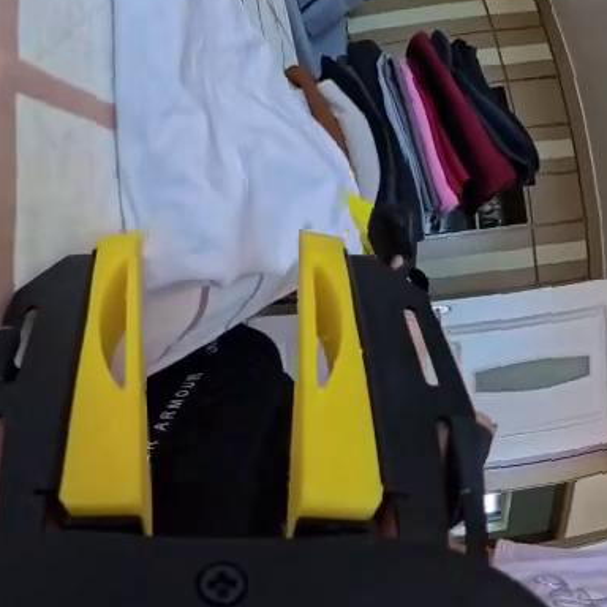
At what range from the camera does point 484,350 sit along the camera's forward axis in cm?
222.4

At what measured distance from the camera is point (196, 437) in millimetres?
387

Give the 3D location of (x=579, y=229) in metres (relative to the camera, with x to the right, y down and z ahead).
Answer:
(2.452, -0.554, 3.538)

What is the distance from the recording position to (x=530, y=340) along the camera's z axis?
2.171m

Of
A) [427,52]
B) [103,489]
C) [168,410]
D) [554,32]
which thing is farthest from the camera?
[554,32]

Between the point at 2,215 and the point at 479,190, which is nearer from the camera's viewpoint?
the point at 2,215

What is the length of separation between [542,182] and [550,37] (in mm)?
1322

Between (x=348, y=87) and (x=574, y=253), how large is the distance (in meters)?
3.668

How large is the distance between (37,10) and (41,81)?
0.027m

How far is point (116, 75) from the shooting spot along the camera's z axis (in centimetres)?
16.0

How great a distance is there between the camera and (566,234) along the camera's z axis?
3568mm

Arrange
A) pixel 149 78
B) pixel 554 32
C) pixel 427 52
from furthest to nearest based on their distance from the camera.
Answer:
pixel 554 32
pixel 427 52
pixel 149 78

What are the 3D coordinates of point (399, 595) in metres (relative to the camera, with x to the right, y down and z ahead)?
(0.014, 0.039, 0.053)

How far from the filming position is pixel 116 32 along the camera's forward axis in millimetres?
159

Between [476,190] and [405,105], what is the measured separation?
19.1 centimetres

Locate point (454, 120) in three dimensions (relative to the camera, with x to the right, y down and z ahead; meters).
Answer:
(0.266, -0.296, 0.698)

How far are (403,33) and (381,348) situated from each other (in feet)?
13.632

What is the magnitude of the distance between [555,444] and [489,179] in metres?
1.959

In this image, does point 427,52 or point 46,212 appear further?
point 427,52

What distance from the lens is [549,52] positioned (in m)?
3.300

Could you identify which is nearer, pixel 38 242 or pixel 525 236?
pixel 38 242

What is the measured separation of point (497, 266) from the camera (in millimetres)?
3726

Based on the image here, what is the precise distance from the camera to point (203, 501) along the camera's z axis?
0.341 metres
